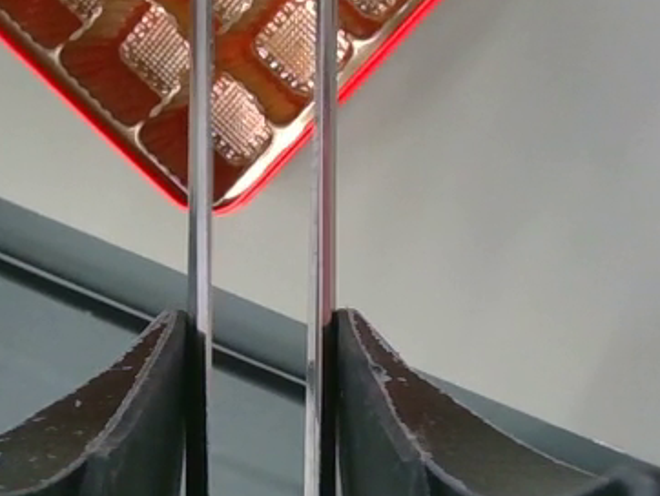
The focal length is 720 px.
<question>What's the distance from my viewpoint to point (x=288, y=19)?
[a] 29.0cm
[b] 126.5cm
[c] 60.6cm</question>
<answer>[a] 29.0cm</answer>
<question>What's the distance from my viewpoint to point (x=263, y=309)?
[a] 74.8cm
[b] 35.1cm
[c] 159.6cm</question>
<answer>[b] 35.1cm</answer>
<question>What's the distance from my viewpoint to point (x=61, y=436)?
[a] 4.1cm
[b] 2.1cm
[c] 8.0cm</question>
<answer>[c] 8.0cm</answer>
<question>What's the distance from my viewpoint to point (x=445, y=485)?
[a] 9.9cm
[b] 6.4cm</question>
<answer>[b] 6.4cm</answer>
<question>What's the distance from my viewpoint to point (x=112, y=387)?
[a] 9.7cm
[b] 20.3cm
[c] 42.4cm</question>
<answer>[a] 9.7cm</answer>
